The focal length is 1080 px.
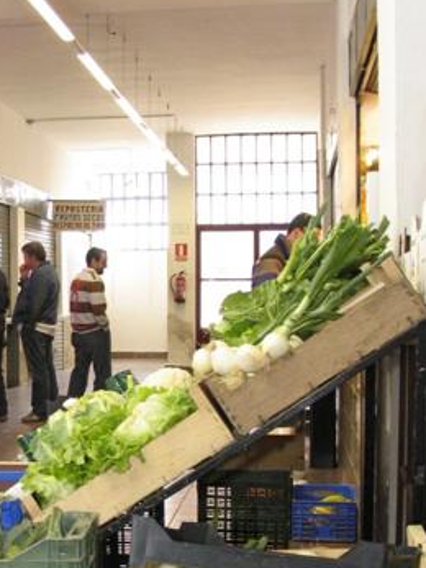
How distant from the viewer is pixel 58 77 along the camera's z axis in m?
14.4

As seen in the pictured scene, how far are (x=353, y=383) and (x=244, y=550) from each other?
3258mm

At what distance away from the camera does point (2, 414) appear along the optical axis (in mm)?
12293

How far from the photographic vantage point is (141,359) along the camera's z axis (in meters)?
23.3

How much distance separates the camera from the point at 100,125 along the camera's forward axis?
18.9 metres

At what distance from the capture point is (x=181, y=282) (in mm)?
19650

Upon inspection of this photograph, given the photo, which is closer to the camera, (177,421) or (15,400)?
(177,421)

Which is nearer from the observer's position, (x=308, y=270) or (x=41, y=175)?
(x=308, y=270)

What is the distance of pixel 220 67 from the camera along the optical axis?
14.3 m

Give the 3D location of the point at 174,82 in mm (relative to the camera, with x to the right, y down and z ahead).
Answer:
(-550, -2776, 15269)

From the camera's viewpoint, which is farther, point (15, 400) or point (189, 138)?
point (189, 138)

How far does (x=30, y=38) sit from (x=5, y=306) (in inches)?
117

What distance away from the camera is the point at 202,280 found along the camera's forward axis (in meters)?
22.6

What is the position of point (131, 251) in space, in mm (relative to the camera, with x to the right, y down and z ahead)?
(-1808, -719, 24090)

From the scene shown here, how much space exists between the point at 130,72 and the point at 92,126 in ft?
15.7

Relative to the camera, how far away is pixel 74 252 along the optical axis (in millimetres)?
21748

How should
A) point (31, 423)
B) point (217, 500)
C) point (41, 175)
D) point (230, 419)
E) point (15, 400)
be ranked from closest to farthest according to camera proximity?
1. point (230, 419)
2. point (217, 500)
3. point (31, 423)
4. point (15, 400)
5. point (41, 175)

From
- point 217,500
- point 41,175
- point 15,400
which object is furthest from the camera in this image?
point 41,175

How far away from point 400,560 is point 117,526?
0.90 meters

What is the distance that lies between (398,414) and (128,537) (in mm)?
1110

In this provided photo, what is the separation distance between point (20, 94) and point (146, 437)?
13.0 metres

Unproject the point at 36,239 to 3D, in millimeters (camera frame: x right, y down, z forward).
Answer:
(-3002, -753, 18351)

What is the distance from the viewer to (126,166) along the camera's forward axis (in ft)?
78.7
